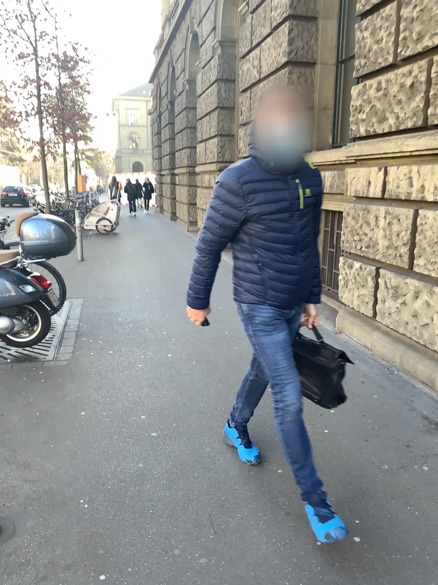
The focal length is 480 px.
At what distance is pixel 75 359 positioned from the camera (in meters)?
3.97

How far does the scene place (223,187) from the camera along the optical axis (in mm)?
2004

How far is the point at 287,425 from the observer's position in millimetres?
2111

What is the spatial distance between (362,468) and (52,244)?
9.38 feet

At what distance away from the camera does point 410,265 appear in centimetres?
359

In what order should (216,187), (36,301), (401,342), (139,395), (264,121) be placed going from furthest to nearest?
1. (36,301)
2. (401,342)
3. (139,395)
4. (216,187)
5. (264,121)

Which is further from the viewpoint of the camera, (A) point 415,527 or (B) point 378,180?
(B) point 378,180

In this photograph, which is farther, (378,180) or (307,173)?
(378,180)

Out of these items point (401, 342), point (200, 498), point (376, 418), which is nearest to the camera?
point (200, 498)

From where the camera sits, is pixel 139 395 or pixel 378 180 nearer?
pixel 139 395

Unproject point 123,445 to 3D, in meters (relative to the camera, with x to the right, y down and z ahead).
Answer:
(-0.53, 0.88, 2.68)

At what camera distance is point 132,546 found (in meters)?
1.95

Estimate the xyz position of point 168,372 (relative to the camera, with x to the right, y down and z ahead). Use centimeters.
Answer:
(-38, 66, 369)

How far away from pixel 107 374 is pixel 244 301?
6.25 feet

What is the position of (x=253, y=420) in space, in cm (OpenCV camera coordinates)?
(22, 82, 297)

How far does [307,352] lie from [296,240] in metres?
0.60

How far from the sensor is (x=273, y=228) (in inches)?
81.0

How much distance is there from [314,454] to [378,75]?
116 inches

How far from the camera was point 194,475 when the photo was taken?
2416 millimetres

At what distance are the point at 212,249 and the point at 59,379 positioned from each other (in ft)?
6.66

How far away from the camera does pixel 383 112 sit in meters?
3.78

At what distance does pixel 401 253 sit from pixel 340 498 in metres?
2.06

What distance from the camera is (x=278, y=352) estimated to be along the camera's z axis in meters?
2.11
